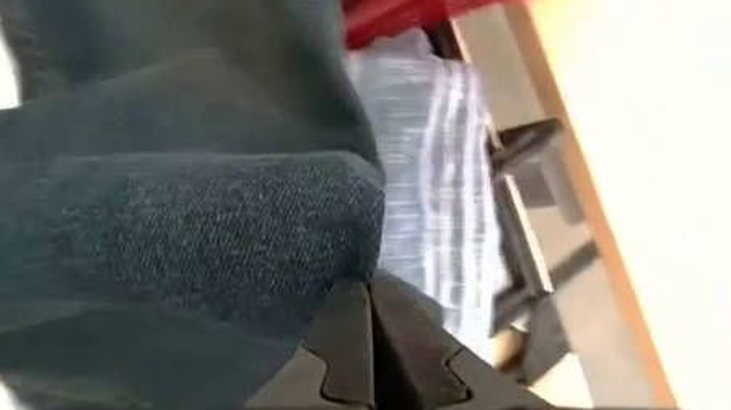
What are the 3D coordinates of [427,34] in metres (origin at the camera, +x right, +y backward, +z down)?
(0.050, -0.451, -0.143)

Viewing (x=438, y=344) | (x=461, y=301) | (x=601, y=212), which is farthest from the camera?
(x=601, y=212)

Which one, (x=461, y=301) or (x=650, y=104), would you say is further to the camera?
(x=650, y=104)

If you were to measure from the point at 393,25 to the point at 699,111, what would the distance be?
0.411 m

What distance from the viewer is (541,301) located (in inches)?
18.60

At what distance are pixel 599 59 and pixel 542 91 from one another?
7.7cm

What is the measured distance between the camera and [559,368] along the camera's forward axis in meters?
0.480

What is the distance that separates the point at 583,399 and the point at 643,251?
0.154 meters

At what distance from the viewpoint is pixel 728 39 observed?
62.3 cm

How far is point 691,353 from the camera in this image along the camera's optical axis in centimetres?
56.0

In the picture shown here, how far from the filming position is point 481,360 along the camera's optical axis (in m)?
0.072

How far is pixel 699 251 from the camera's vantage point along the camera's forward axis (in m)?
0.583

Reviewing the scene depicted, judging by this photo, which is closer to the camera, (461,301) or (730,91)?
(461,301)

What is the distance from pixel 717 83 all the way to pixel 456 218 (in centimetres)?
41.3

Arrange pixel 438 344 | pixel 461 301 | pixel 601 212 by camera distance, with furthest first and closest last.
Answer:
pixel 601 212 → pixel 461 301 → pixel 438 344

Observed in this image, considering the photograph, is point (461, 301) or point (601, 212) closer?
point (461, 301)

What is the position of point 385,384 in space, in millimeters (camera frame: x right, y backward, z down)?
(3, -84, 29)

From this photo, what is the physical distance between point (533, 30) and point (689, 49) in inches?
8.20

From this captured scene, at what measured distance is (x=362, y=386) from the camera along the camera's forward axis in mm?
64

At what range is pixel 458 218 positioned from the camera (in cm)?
38.9

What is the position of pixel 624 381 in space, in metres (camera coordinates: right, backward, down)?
(0.251, -0.537, 0.173)

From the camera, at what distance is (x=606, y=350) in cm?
52.1

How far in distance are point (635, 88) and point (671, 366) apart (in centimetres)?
27.7
